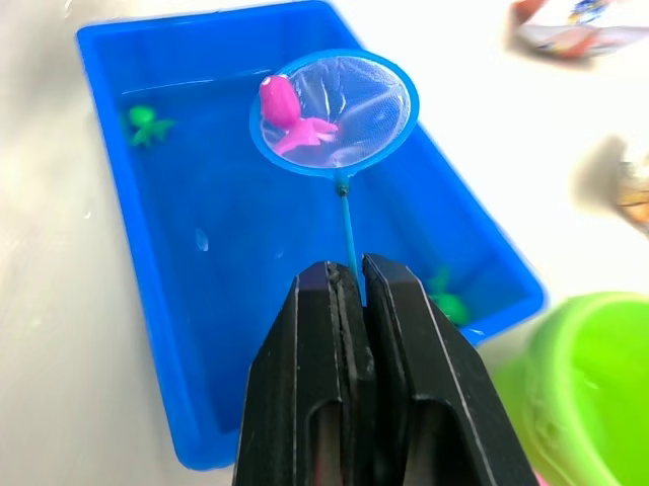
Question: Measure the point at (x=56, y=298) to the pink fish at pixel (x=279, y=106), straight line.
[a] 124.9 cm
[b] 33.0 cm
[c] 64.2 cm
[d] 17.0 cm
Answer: [d]

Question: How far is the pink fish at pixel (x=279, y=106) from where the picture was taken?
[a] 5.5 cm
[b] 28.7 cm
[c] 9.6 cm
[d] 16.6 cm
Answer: [d]

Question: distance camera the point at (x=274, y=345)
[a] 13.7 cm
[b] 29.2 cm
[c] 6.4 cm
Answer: [c]

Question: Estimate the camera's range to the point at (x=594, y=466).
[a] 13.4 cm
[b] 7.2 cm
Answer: [a]

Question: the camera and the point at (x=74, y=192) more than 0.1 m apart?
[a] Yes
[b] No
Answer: [a]

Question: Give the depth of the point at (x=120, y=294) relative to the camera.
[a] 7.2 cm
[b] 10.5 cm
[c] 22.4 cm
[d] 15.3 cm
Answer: [c]

